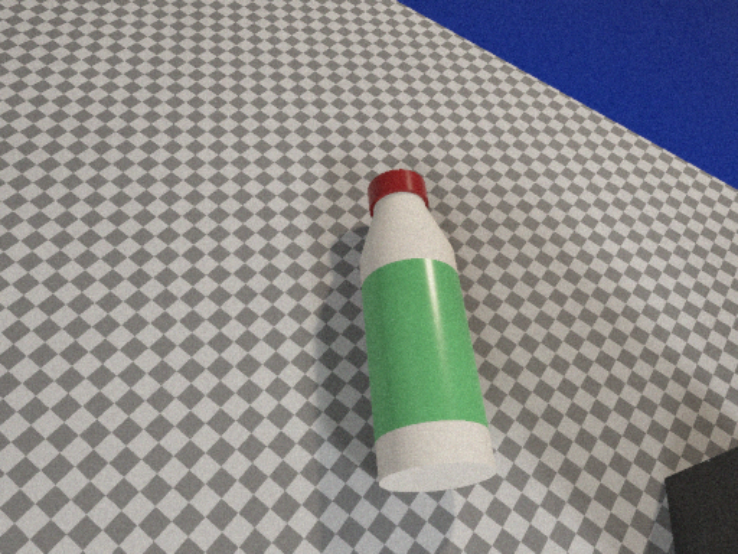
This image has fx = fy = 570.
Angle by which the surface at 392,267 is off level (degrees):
32°
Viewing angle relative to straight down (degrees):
34°
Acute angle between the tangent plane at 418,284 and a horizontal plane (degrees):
7°
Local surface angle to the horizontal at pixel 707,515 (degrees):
90°
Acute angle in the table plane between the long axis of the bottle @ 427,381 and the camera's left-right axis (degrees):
85°
